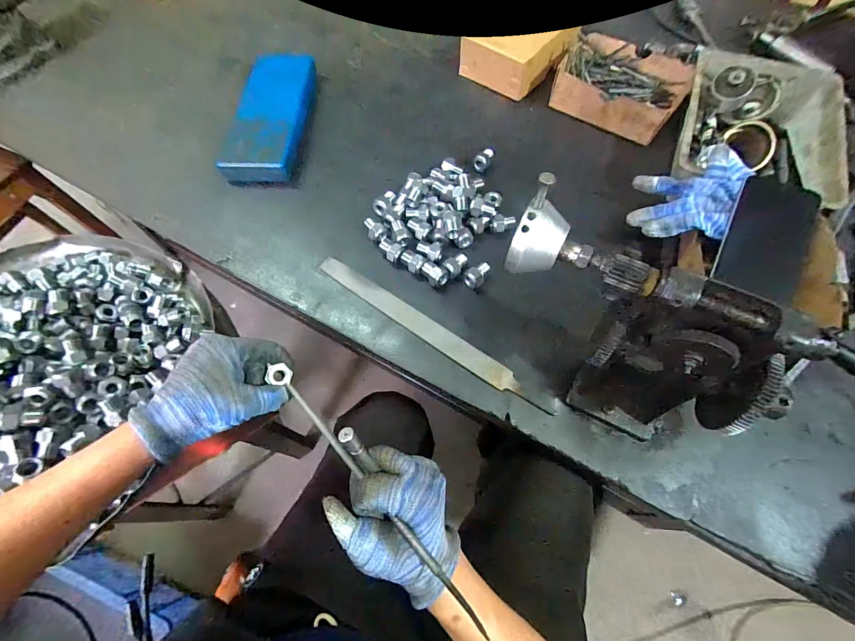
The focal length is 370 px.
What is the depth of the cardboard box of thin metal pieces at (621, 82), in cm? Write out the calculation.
Edges: (560, 61), (677, 108)
True size ≈ 18.4 cm
Size in pixels = √((677 − 560)² + (108 − 61)²) = 126 px
Distance from the camera = focal length × true size ÷ size in pixels = 370 × 18.4 ÷ 126 = 54.0 cm
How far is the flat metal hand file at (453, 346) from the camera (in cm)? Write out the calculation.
Edges: (322, 263), (557, 414)
True size ≈ 30.3 cm
Size in pixels = √((557 − 322)² + (414 − 263)²) = 279 px
Distance from the camera = focal length × true size ÷ size in pixels = 370 × 30.3 ÷ 279 = 40.2 cm
